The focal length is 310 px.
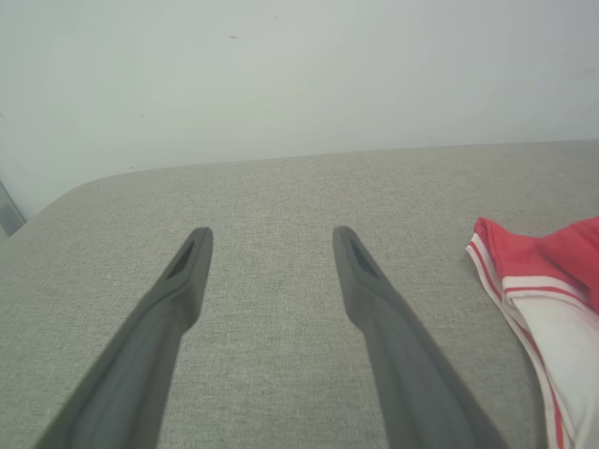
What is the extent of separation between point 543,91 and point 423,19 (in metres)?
0.283

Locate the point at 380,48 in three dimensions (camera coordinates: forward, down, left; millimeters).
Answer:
(526, -309, -142)

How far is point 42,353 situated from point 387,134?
24.25 inches

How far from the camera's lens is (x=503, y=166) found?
376mm

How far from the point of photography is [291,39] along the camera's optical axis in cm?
51.3

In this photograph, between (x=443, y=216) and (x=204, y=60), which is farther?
(x=204, y=60)

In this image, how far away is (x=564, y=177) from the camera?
1.127 feet

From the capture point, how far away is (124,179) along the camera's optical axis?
45.0cm

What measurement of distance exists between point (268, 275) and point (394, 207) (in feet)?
0.496

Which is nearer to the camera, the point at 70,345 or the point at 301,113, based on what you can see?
the point at 70,345

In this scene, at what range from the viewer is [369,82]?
0.560 metres

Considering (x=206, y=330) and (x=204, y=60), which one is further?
(x=204, y=60)

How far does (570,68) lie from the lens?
554 millimetres

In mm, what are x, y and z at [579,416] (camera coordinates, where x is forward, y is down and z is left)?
(154, 98, -142)

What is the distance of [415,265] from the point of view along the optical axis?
0.250 m

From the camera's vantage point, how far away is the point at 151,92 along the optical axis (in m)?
0.559

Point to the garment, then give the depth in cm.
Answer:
(572,294), 19.3 cm

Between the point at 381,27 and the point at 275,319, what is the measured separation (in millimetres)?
519
